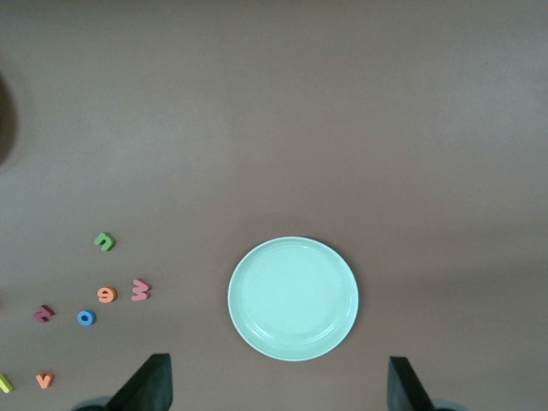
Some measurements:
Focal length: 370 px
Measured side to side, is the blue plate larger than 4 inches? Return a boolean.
True

